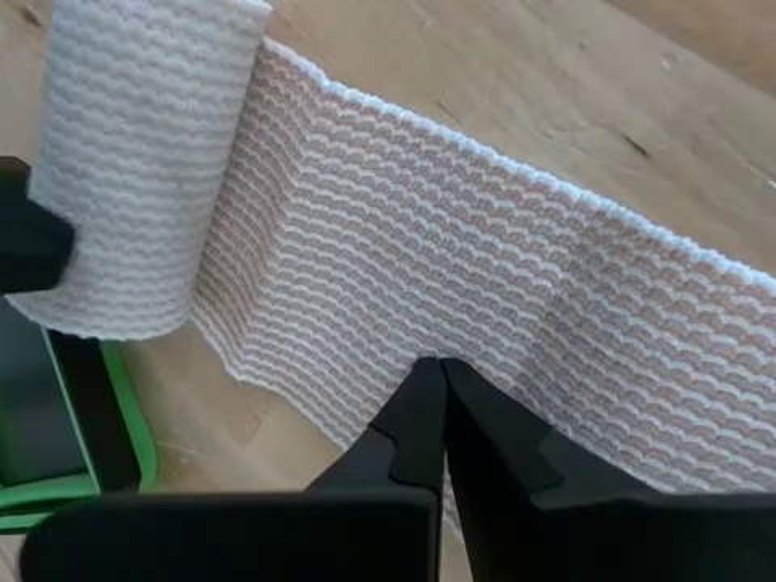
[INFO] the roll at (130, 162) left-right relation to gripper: Left
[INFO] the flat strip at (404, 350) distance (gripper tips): 0.5 inches
